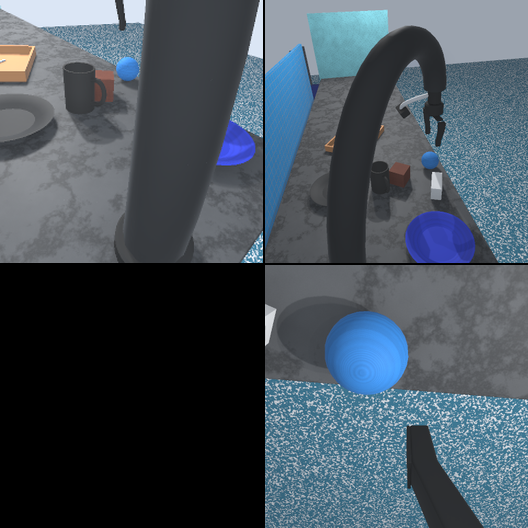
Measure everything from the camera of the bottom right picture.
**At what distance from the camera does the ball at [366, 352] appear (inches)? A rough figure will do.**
7 inches

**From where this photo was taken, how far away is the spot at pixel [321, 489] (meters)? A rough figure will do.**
1.58 meters

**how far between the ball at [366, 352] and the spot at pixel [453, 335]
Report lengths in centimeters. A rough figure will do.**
10 centimeters

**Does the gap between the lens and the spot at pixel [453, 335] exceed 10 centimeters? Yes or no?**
yes

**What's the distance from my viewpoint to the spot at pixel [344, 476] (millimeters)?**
1515 millimeters

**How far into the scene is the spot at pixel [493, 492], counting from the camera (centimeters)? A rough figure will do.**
157 centimeters

